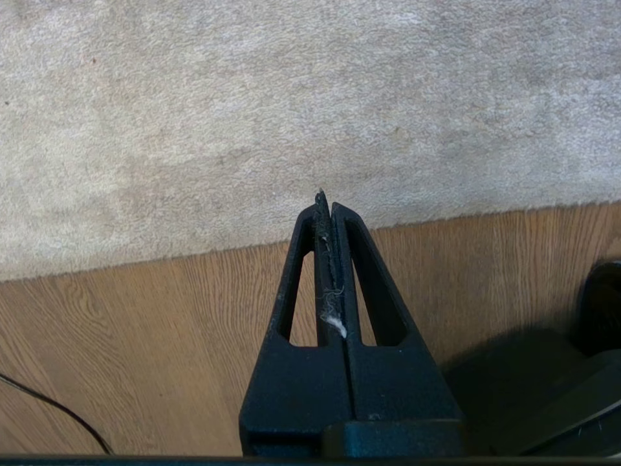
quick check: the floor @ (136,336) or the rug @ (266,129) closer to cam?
rug
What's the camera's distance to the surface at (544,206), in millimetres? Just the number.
475
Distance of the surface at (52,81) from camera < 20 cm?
no
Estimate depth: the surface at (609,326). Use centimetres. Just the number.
48.4
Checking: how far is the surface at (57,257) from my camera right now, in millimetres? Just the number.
526
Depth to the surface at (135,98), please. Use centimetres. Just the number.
43.5
